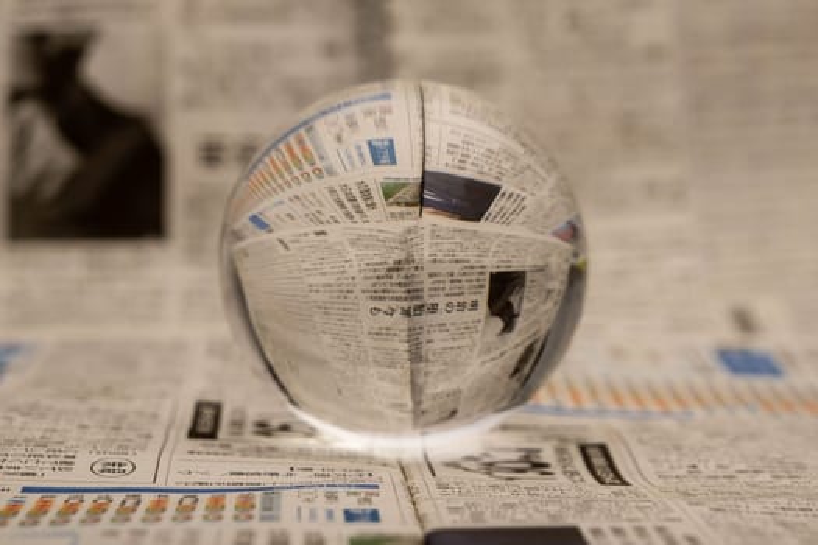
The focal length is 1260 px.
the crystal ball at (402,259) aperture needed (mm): 79
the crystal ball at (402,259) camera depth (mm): 266
